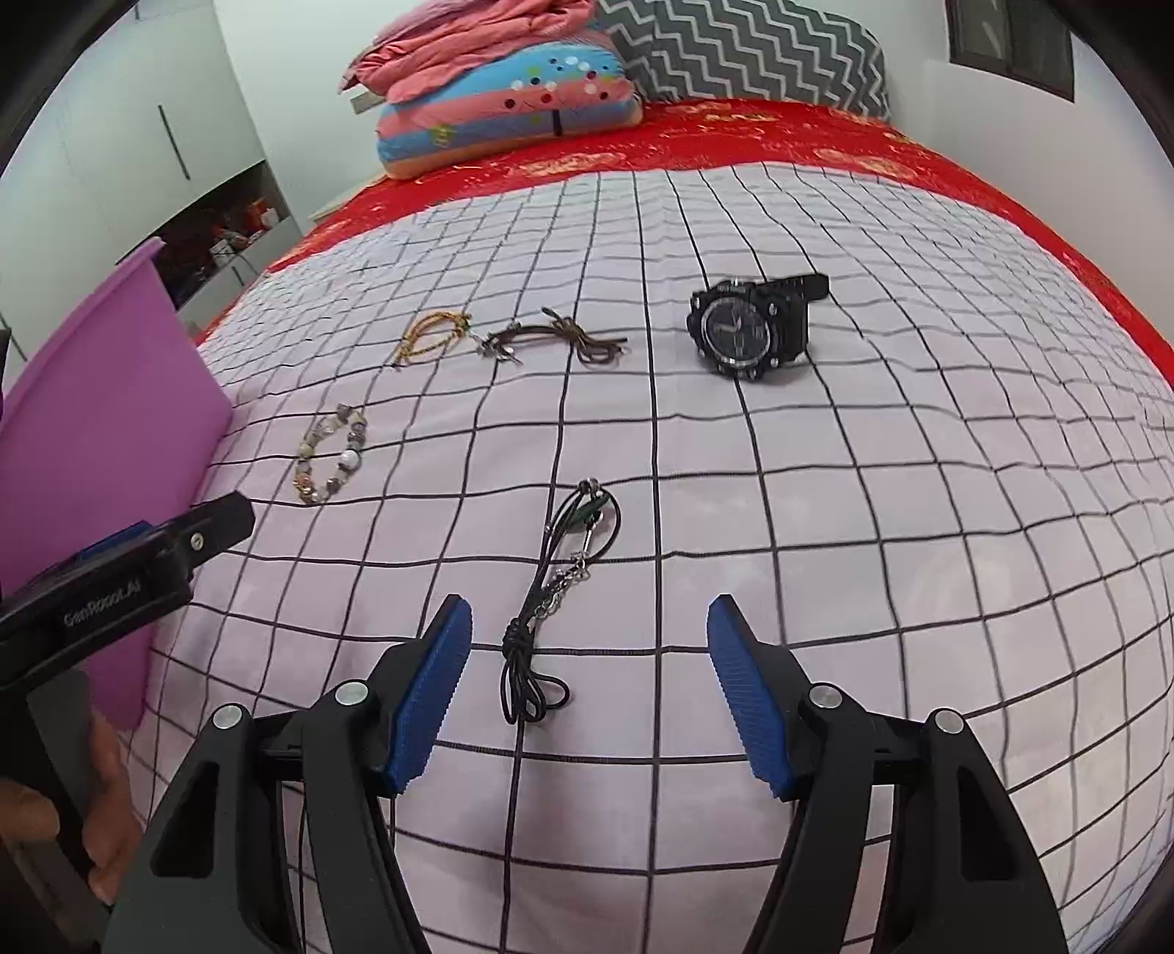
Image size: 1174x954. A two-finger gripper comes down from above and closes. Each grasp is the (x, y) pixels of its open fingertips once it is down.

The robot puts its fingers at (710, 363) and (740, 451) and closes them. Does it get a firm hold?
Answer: No

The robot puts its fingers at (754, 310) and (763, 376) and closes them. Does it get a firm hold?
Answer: Yes

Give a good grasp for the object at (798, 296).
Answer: [[671, 322], [824, 351]]

